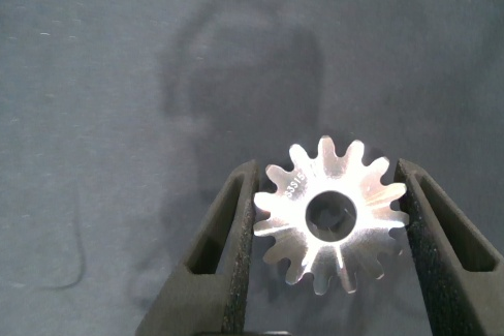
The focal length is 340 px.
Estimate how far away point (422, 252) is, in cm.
9.4
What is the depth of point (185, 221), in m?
0.148
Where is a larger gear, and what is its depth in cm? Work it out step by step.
Pixel: (314, 228)
Endpoints: (271, 215), (407, 215)
Size in pixels = 407 - 271 = 136 px
Actual size ~ 4.3 cm
Distance = focal length * actual size / size in pixels = 340 * 4.3 / 136 = 10.8 cm
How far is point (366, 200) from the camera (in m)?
0.105
